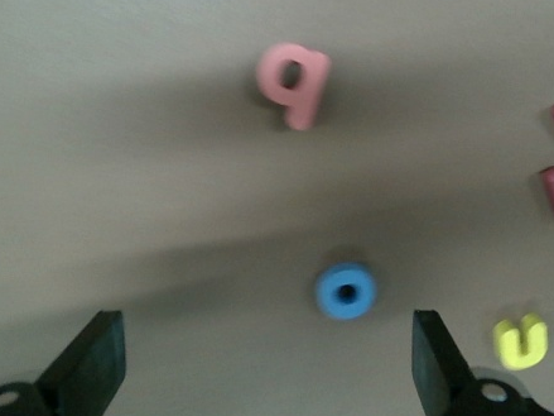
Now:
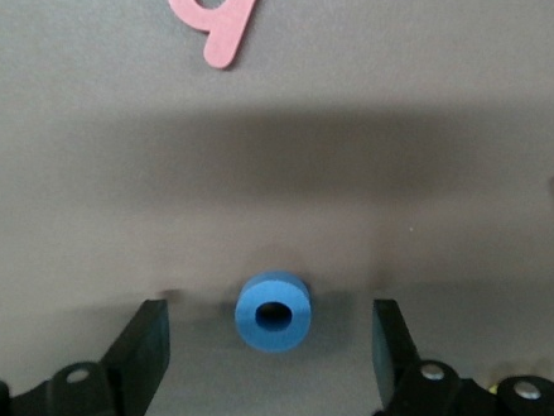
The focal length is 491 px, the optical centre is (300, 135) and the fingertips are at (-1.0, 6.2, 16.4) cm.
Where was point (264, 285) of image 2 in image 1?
[338, 274]
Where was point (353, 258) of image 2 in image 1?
[400, 252]
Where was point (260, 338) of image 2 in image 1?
[337, 309]
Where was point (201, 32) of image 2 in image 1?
[284, 106]
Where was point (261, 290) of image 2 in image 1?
[336, 278]
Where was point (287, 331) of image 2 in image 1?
[357, 303]
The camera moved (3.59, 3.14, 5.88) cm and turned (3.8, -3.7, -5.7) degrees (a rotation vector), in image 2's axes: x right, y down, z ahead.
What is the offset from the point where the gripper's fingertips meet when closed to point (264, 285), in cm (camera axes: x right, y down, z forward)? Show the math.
Match in image 1: (338, 274)
Lens distortion: small
Corrected for the turn = (338, 274) rotated by (-3.8, 3.7, 5.7) degrees = (355, 316)
Parallax in x = 355 − 264 = 91 px
Pixels from centre = 355 − 300 = 55 px
Depth = (focal length × move right − pixels from centre × move ahead) / parallax = (491 × 3.59 − 55 × 5.88) / 91 = (1762.69 − 323.4) / 91 = 1439.29 / 91 = 15.8 cm
Right of the camera = (x − centre x) × depth / focal length = (264 − 300) × 15.8 / 491 = -1.2 cm
Down from the camera = (y − centre y) × depth / focal length = (285 − 135) × 15.8 / 491 = 4.8 cm
From the fingertips = (right, down, depth) − fingertips = (-1.2, 4.8, 15.8) − (-1.0, 6.2, 16.4) = (-0.2, -1.4, -0.6) cm
If I closed now, would that point be between the fingertips? maybe
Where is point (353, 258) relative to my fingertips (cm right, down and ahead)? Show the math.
Match in image 1: (400, 252)
Lens distortion: small
Corrected for the turn = (400, 252) rotated by (-3.8, 3.7, 5.7) degrees = (421, 300)
Parallax in x = 421 − 353 = 68 px
Pixels from centre = 421 − 300 = 121 px
Depth = (focal length × move right − pixels from centre × move ahead) / parallax = (491 × 3.59 − 121 × 5.88) / 68 = (1762.69 − 711.48) / 68 = 1051.21 / 68 = 15.5 cm
Right of the camera = (x − centre x) × depth / focal length = (353 − 300) × 15.5 / 491 = 1.7 cm
Down from the camera = (y − centre y) × depth / focal length = (258 − 135) × 15.5 / 491 = 3.9 cm
From the fingertips = (right, down, depth) − fingertips = (1.7, 3.9, 15.5) − (-1.0, 6.2, 16.4) = (2.7, -2.3, -0.9) cm
If I closed now, would that point be between the fingertips? no
